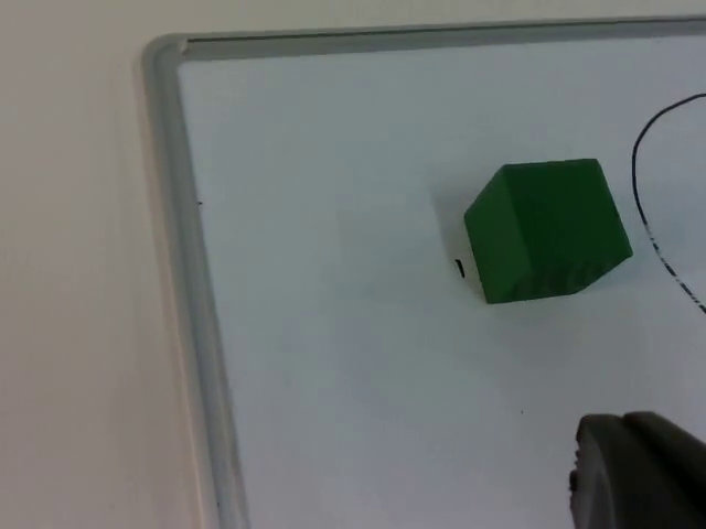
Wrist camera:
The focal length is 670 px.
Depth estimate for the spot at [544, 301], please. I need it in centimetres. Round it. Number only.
34

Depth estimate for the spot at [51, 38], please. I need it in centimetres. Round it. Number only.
35

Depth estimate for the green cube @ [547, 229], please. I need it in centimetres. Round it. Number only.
29

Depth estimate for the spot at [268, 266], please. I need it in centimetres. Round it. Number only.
32

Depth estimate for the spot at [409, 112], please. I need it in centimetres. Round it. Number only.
37

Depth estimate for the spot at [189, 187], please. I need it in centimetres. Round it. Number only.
33

